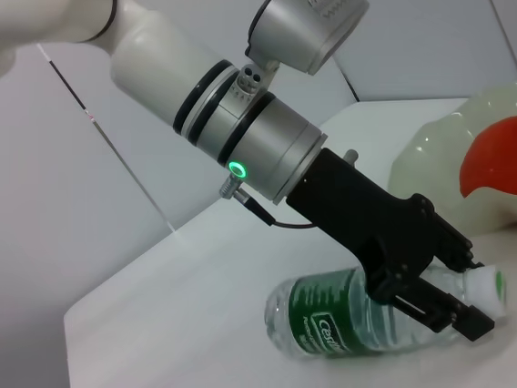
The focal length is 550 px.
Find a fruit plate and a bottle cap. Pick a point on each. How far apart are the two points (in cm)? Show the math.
Fruit plate: at (428, 167), depth ≈ 54.6 cm
Bottle cap: at (486, 280), depth ≈ 34.4 cm
Offset in the image plane ≈ 7.3 cm
Depth offset = 54.6 − 34.4 = 20.2 cm
Straight-line distance = √(offset in the image plane² + depth offset²) = √(7.3² + 20.2²) = 21.5 cm
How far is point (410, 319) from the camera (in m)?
0.357
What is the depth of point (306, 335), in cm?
38.5
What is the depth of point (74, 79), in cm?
81.7
